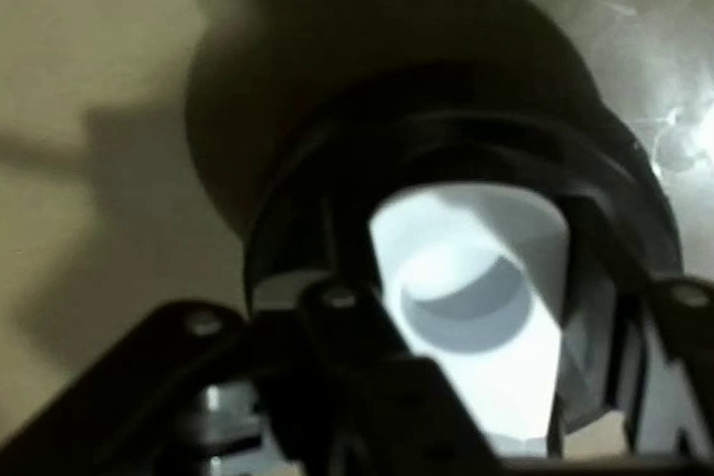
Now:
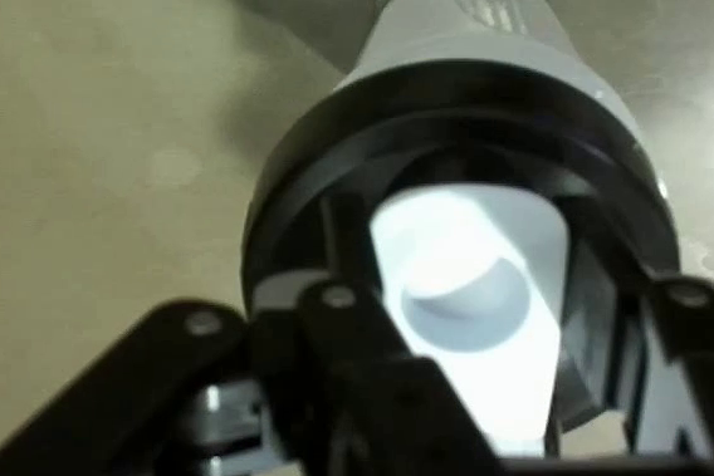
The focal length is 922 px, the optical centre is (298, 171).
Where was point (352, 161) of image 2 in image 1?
moved
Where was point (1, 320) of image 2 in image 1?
out of view
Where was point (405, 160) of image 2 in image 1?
moved
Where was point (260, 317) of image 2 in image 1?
on the gripper
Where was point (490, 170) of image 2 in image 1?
moved
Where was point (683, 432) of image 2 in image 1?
on the gripper
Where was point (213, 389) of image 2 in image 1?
on the gripper
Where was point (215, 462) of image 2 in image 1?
on the gripper
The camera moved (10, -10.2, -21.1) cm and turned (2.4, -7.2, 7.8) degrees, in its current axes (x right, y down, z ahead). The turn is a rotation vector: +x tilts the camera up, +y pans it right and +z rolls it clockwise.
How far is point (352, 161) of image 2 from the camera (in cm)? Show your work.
In image 1: it moved, so can't triangulate
Depth ≈ 17.6 cm
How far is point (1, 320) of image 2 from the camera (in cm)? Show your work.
In image 1: out of view, so can't triangulate
Depth ≈ 44.0 cm
